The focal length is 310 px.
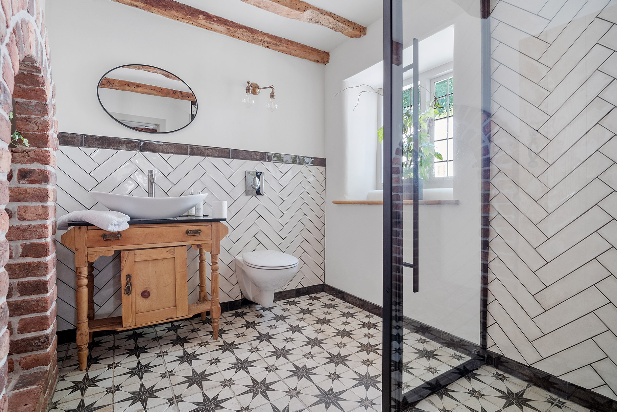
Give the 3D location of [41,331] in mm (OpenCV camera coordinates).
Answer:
(-1225, 576, 1452)

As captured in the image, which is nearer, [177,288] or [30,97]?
[30,97]

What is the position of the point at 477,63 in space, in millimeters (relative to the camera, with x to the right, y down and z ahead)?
(599, -504, 1082)

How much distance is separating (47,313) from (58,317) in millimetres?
868

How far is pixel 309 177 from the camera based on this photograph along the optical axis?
318cm

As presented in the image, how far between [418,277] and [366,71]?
2.21 meters

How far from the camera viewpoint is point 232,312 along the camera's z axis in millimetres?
2708

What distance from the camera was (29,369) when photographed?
1455 mm

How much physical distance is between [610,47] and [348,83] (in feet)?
8.25

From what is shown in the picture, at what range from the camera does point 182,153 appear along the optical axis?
2.52 metres

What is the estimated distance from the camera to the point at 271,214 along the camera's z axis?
9.67 ft

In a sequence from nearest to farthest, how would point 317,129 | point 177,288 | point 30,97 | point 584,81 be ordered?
point 584,81 → point 30,97 → point 177,288 → point 317,129

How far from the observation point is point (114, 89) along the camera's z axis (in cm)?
228

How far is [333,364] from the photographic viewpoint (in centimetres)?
184

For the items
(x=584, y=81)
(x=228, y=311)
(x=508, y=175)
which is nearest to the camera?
(x=584, y=81)

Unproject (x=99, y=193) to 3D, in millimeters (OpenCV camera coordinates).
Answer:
(-1183, -72, 1779)

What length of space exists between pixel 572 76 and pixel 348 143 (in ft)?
7.47

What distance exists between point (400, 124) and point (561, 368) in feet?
3.14

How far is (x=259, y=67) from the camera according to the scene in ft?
9.51

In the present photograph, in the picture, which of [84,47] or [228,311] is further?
[228,311]

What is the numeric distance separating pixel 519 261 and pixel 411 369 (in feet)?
2.09

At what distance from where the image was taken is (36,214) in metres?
1.44

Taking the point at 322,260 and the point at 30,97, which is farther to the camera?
the point at 322,260
